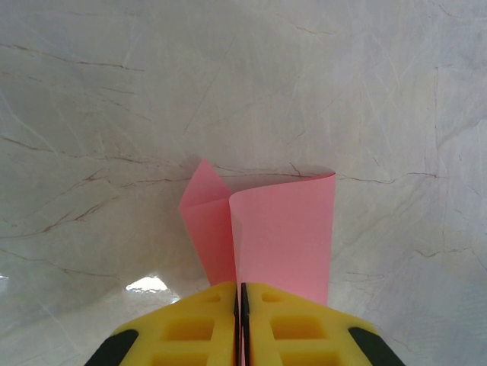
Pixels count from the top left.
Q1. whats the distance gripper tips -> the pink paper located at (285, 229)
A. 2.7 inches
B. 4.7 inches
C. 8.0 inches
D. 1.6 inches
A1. D.

